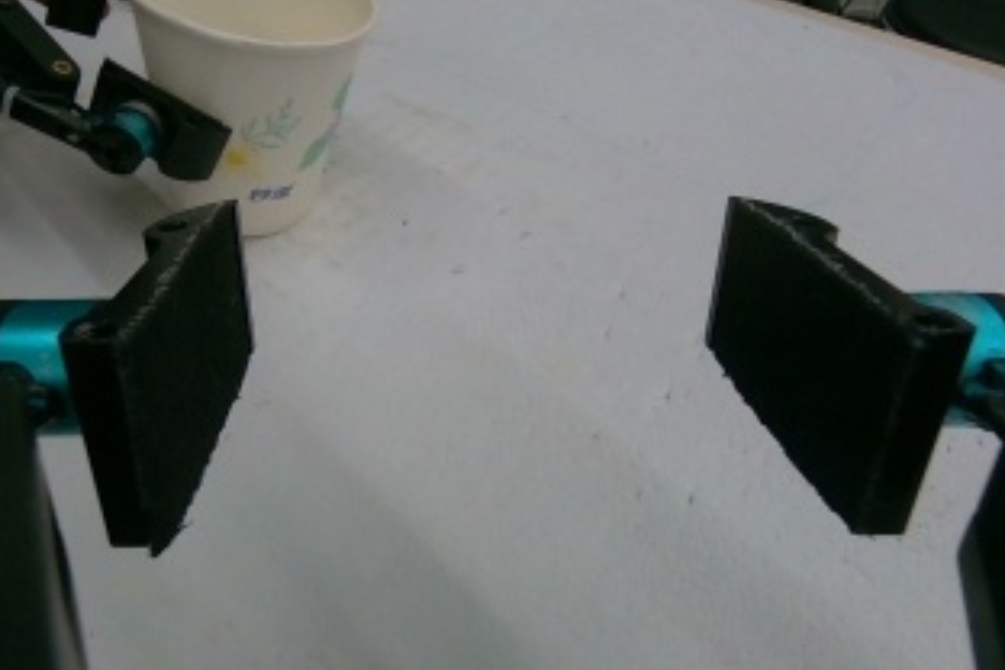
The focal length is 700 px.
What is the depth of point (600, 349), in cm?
21.7
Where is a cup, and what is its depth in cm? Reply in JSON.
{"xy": [252, 8], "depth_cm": 24.3}
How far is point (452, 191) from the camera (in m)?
0.27
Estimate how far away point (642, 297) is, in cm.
23.4
